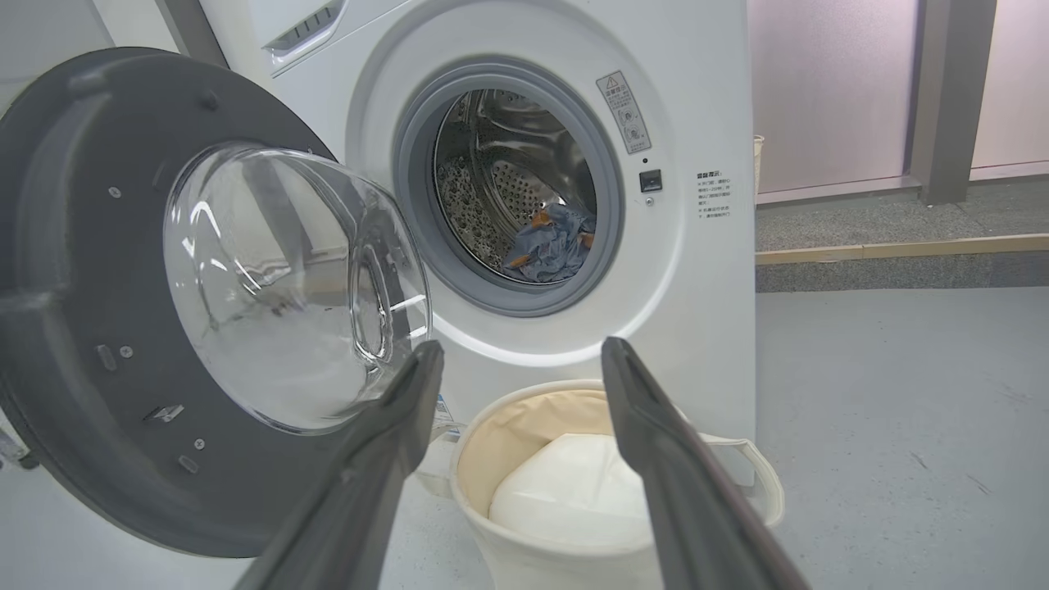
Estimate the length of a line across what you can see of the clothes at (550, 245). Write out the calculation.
Actual size ≈ 13.8 cm
Edge pixels: (532, 283), (570, 207)
Apparent size = √((570 - 532)² + (283 - 207)²) = 85 px
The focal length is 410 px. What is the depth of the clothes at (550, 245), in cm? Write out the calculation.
Depth = focal length × actual size / apparent size = 410 × 13.8 / 85 = 66.6 cm
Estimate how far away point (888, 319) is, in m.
0.822
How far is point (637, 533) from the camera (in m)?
0.443
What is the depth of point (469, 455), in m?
0.534
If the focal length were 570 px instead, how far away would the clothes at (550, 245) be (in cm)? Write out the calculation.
Depth = focal length × actual size / apparent size = 570 × 13.8 / 85 = 92.5 cm
